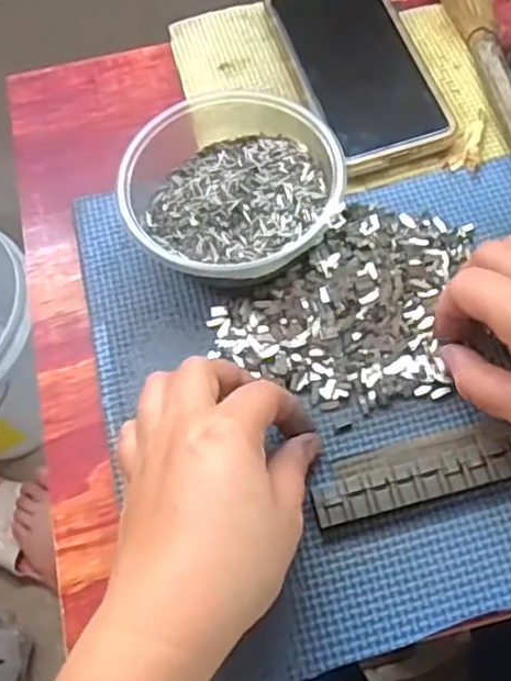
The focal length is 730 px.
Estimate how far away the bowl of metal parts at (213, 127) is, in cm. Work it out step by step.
Opposite edges: (116, 186), (346, 186)
Actual size ≈ 12.3 cm
Size in pixels = 346 − 116 = 230 px
Depth = focal length × actual size ÷ size in pixels = 730 × 12.3 ÷ 230 = 39.0 cm
